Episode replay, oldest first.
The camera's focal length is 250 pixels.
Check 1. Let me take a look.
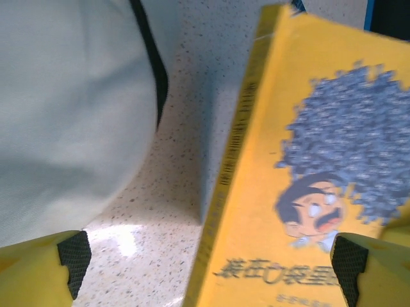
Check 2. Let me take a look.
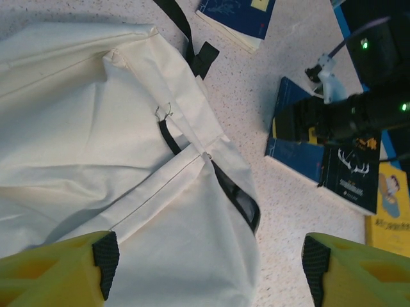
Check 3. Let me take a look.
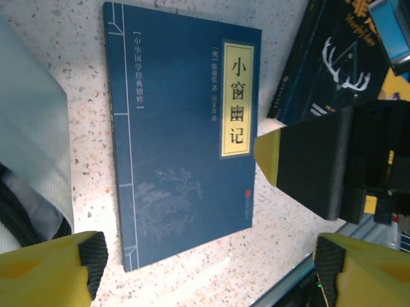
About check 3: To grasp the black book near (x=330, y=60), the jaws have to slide right.
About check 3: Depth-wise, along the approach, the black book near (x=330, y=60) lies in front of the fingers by 214 mm.
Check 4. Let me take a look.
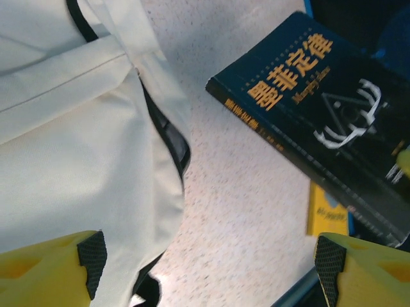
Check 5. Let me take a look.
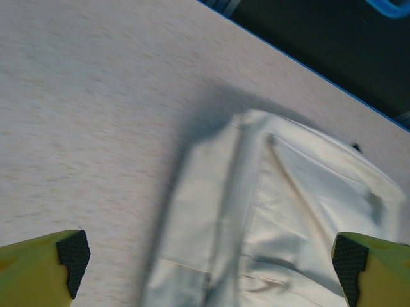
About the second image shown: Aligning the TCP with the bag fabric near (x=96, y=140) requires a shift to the left.
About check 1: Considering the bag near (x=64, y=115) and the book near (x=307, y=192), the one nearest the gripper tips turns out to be the book.
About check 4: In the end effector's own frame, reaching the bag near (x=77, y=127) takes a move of 102 mm to the left, 3 mm up and 111 mm forward.
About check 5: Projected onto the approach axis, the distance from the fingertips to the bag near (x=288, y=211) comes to 152 mm.
